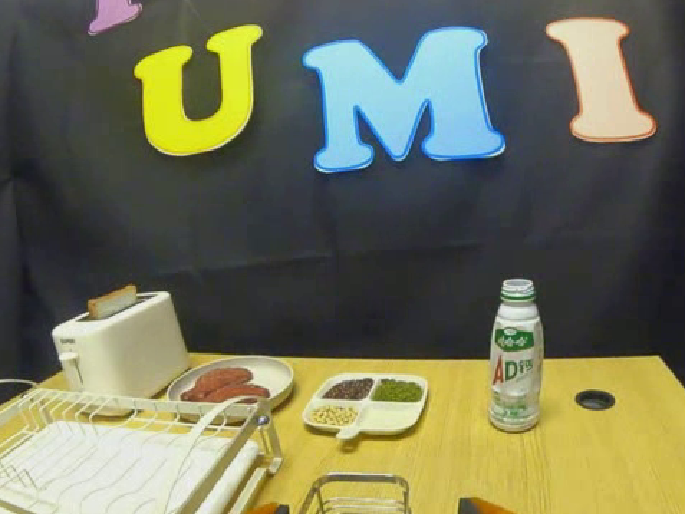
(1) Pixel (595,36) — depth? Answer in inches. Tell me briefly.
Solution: Roughly 27.1 in.
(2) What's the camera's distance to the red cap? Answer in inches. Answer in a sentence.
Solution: I can't find the red cap in this picture.
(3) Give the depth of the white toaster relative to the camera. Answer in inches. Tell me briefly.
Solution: Maybe 25.0 in.
